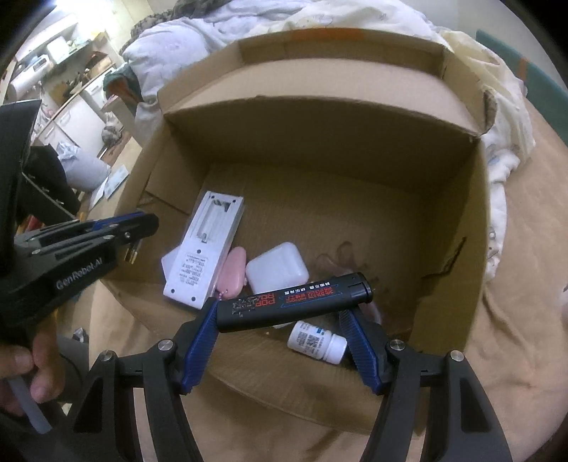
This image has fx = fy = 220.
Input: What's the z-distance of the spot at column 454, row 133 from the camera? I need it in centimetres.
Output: Approx. 9.0 centimetres
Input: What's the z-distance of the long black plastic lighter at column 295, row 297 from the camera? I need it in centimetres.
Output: Approx. 10.7 centimetres
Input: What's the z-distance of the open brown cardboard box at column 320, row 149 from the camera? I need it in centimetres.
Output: Approx. 17.7 centimetres
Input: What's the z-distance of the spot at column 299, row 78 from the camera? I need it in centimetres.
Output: Approx. 14.6 centimetres
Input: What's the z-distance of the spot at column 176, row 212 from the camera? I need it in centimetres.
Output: Approx. 23.9 centimetres
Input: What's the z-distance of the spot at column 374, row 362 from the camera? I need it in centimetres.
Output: Approx. 6.6 centimetres
